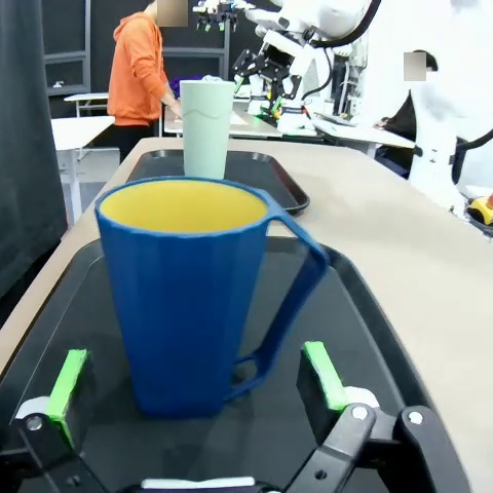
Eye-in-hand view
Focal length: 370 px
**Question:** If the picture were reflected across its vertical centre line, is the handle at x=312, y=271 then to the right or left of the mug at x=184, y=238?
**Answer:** left

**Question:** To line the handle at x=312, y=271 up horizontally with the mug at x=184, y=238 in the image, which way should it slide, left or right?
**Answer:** left

